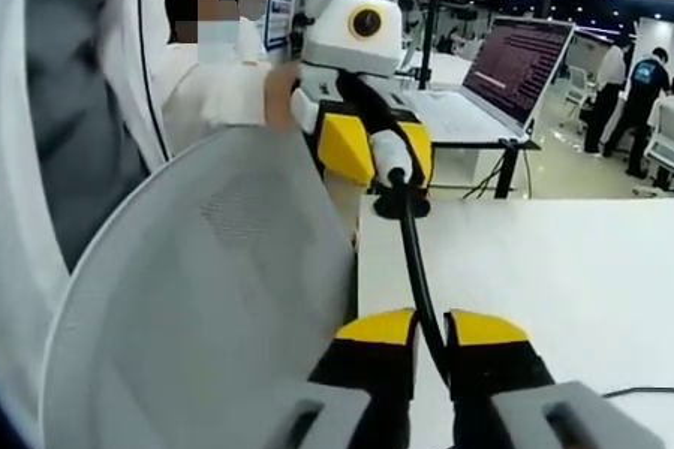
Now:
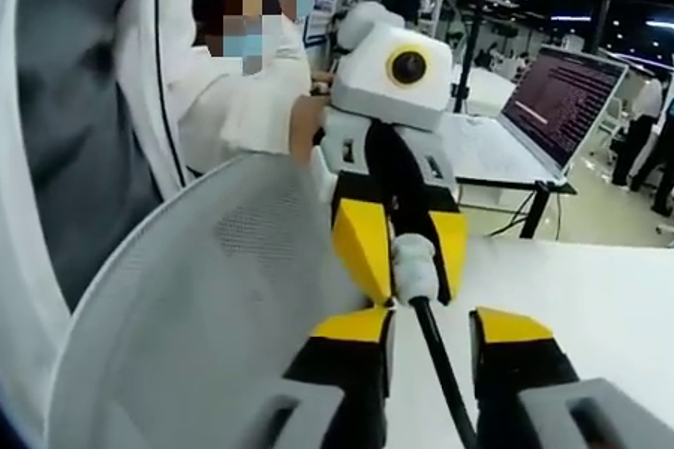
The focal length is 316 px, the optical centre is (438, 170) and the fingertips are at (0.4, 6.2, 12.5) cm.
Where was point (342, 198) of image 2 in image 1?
[325, 113]
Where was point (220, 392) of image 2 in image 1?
[216, 365]
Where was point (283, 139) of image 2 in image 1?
[259, 111]
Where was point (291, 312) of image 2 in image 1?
[276, 283]
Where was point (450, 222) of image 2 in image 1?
[415, 130]
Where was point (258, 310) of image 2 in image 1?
[246, 281]
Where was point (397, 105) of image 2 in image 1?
[359, 55]
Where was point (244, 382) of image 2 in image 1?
[238, 355]
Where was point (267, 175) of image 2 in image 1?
[245, 147]
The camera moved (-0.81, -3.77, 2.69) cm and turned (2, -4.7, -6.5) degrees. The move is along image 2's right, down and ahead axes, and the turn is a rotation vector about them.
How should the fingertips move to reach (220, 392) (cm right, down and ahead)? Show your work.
Same point in image 1: (216, 365)
Lens distortion: too large to triangulate
Estimated depth ≈ 15.3 cm
Right of the camera ≈ -16.8 cm
Down from the camera ≈ 17.2 cm
From the fingertips = (right, down, depth) − fingertips = (-16.8, 17.2, 15.3) − (0.4, 6.2, 12.5) = (-17.2, 11.0, 2.8) cm
If I closed now, would that point be between the fingertips? no
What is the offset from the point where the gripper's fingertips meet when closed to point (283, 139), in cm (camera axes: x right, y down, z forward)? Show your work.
Same point in image 1: (259, 111)
Lens distortion: too large to triangulate
Estimated depth ≈ 26.1 cm
Right of the camera ≈ -14.0 cm
Down from the camera ≈ -2.8 cm
From the fingertips = (right, down, depth) − fingertips = (-14.0, -2.8, 26.1) − (0.4, 6.2, 12.5) = (-14.4, -9.0, 13.6) cm
If I closed now, would that point be between the fingertips? no
